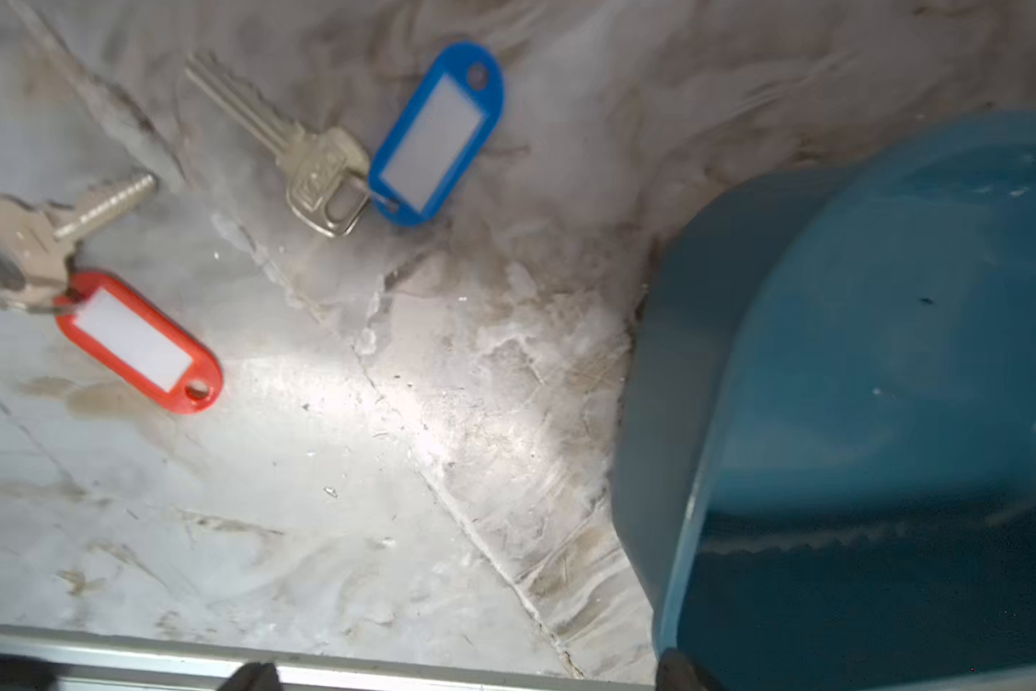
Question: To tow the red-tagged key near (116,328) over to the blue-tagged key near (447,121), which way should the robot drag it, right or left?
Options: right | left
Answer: right

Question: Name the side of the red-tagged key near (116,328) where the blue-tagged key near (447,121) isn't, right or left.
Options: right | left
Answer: left

